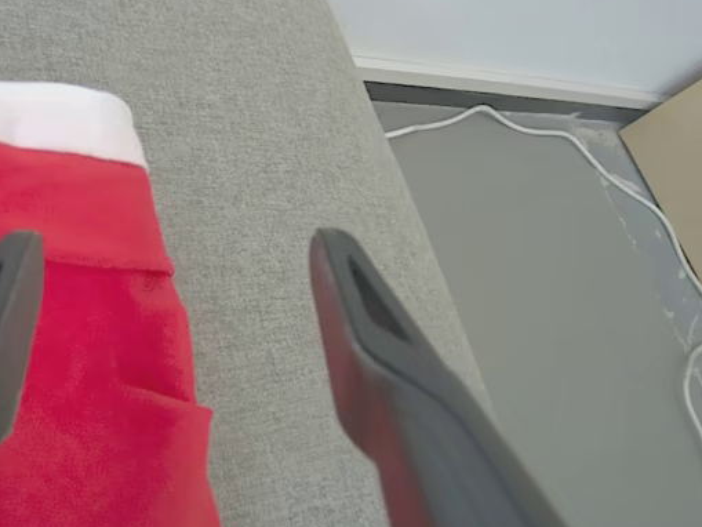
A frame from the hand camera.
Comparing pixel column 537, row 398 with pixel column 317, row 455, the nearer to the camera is pixel column 317, row 455.
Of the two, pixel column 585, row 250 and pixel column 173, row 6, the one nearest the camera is pixel column 173, row 6.
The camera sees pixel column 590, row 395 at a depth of 32.1 in.
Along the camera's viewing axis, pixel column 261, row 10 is 11.9 in out.
